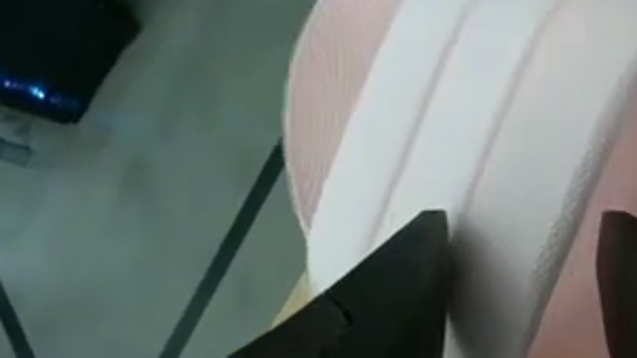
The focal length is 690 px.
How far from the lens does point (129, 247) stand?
7.492ft

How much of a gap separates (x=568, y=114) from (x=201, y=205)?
2014mm

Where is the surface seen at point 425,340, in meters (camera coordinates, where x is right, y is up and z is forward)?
(0.012, -0.018, 0.079)

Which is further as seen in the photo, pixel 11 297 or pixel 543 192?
pixel 11 297

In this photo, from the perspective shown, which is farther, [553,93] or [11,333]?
[11,333]

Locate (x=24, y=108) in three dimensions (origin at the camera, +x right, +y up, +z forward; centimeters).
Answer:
(-102.6, 26.1, 269.0)

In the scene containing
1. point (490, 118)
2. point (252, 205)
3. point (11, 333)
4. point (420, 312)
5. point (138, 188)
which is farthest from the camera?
point (11, 333)

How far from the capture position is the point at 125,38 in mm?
2694

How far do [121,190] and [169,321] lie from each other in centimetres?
57.1

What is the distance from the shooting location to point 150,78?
2.472 meters

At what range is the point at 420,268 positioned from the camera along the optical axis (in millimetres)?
82

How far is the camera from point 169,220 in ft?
7.105

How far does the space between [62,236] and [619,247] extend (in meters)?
2.692

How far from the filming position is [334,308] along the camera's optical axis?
2.90 inches

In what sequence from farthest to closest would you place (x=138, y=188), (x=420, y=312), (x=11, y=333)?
(x=11, y=333), (x=138, y=188), (x=420, y=312)

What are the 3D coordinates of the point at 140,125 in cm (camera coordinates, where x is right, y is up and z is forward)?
(-57.4, 18.4, 243.5)

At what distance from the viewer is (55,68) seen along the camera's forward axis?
8.714 ft

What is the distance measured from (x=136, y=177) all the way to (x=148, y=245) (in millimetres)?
269

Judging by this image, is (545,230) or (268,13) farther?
(268,13)

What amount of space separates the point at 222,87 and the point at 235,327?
0.727m

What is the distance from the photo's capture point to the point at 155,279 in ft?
7.002

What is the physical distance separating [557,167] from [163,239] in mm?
2136

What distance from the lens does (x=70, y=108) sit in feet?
8.987
